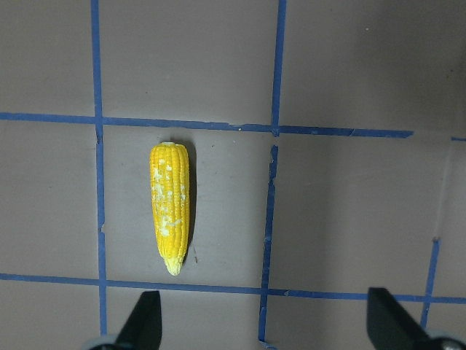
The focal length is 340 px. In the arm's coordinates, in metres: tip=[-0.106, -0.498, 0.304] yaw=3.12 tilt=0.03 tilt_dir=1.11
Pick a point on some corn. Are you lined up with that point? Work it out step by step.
Corn: at (169, 164)
Spot straight below the gripper: (248, 185)
Error right in the image ≈ -0.098 m
Error up in the image ≈ 0.037 m
Image right, in the arm's axes = (cos(yaw), sin(yaw)) = (cos(3.12), sin(3.12)) = (-1.000, 0.022)
Image up, in the arm's axes = (-sin(yaw), cos(yaw)) = (-0.022, -1.000)
Move = error right × image right + error up × image up = -0.098 × (-1.000, 0.022) + 0.037 × (-0.022, -1.000) = (0.097, -0.039) m
Target = tip + move = (-0.106, -0.498) + (0.097, -0.039) = (-0.009, -0.537) m
Distance to move = √(0.097² + (-0.039)²) = 0.105 m
Lined up (within 0.02 m)? 0.105 ≥ 0.02, so no
